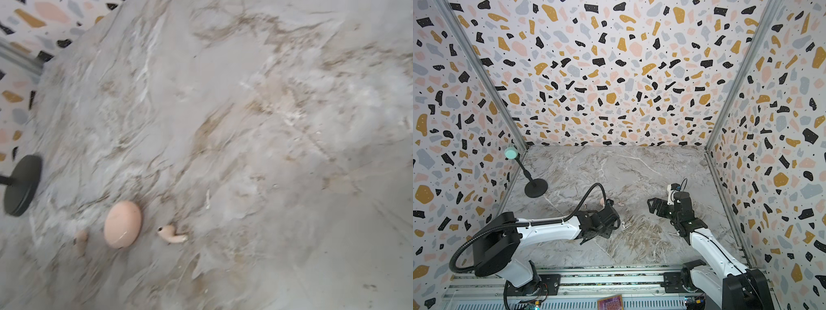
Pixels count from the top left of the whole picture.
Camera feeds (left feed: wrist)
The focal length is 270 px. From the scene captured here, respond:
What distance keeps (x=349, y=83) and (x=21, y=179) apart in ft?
2.011

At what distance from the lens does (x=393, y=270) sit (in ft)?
0.466

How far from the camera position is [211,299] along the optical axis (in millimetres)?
228

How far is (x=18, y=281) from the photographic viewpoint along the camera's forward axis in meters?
0.501

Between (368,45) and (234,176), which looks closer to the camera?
(368,45)

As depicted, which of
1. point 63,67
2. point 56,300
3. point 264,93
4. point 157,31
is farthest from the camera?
point 63,67

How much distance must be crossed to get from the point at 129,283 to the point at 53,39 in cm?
66.5

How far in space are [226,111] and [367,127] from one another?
0.145 metres

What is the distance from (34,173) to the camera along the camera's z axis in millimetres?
587

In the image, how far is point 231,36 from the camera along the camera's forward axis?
327mm

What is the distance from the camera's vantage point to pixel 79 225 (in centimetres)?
42.3

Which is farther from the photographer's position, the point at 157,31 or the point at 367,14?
the point at 157,31

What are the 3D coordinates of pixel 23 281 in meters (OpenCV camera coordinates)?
(-0.281, 0.189, 0.490)

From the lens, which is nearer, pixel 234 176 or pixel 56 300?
pixel 234 176

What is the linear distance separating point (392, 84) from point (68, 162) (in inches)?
19.61

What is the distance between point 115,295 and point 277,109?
0.256m

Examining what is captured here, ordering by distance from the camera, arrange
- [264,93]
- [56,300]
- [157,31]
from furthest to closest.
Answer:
[157,31], [56,300], [264,93]

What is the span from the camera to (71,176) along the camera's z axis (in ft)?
1.620

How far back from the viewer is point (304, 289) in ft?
0.576

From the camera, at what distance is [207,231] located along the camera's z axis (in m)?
0.255

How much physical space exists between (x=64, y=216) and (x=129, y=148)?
16.3cm

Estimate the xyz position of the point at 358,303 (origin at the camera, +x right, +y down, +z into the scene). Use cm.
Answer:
(9.4, 8.6, 15.0)

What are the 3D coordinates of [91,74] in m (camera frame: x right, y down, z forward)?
(-0.208, -0.139, 0.583)
